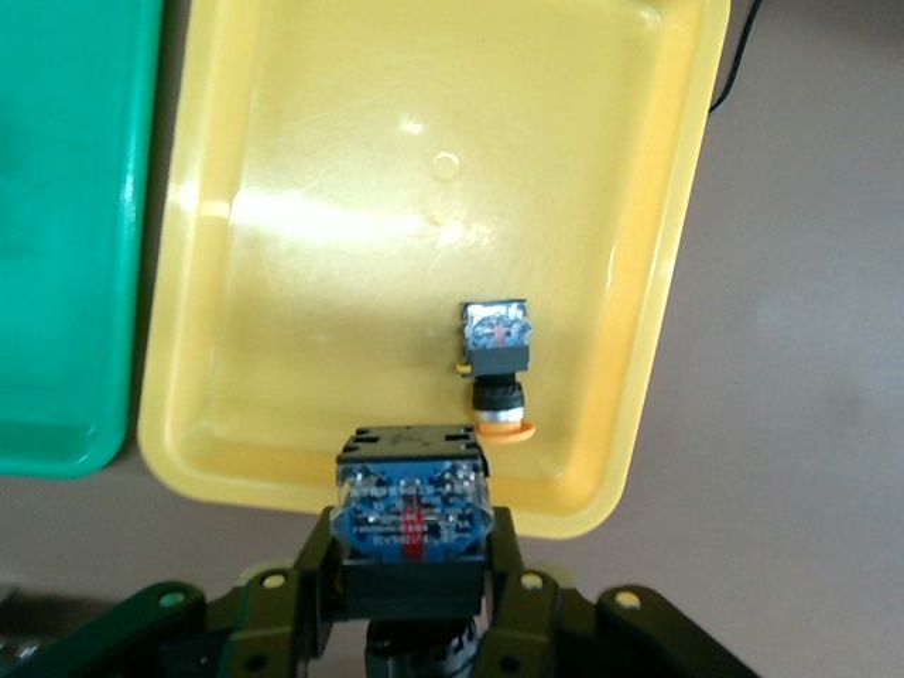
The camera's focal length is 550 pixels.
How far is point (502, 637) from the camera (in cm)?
9.3
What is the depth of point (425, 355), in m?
0.32
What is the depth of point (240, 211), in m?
0.29
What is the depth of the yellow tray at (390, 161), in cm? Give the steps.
True size ≈ 26.5 cm
Edge pixels: (165, 213), (669, 275)
Size in pixels = √((669 − 165)² + (275 − 213)²) = 508 px
Distance = focal length × true size ÷ size in pixels = 550 × 26.5 ÷ 508 = 28.7 cm
